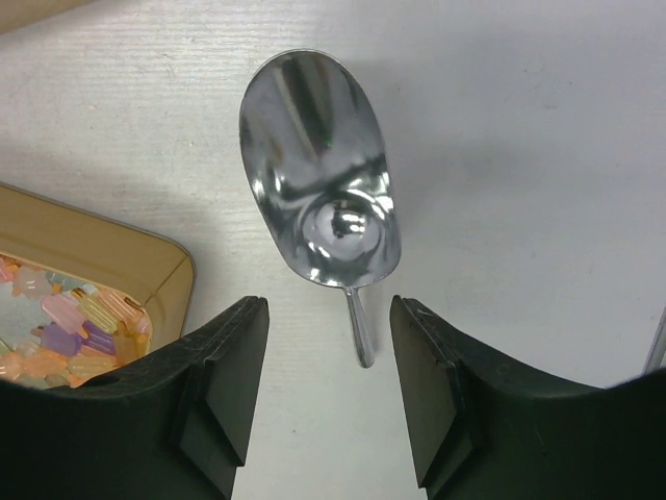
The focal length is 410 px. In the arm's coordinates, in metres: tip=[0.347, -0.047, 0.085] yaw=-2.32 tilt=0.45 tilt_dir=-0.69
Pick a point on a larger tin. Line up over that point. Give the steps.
Larger tin: at (104, 255)
Where the gripper would land: (329, 219)
Error right in the image ≈ -0.110 m
Error up in the image ≈ -0.008 m
Image right, in the arm's axes = (cos(yaw), sin(yaw)) = (cos(-2.32), sin(-2.32)) = (-0.681, -0.732)
Image up, in the arm's axes = (-sin(yaw), cos(yaw)) = (0.732, -0.681)
Move = error right * image right + error up * image up = -0.110 * (-0.681, -0.732) + (-0.008) * (0.732, -0.681) = (0.069, 0.086) m
Goal = tip + move = (0.347, -0.047) + (0.069, 0.086) = (0.416, 0.039) m
Length of the move = sqrt(0.069^2 + 0.086^2) = 0.110 m
Lined up before the move (within 0.02 m)? 0.110 >= 0.02, so no
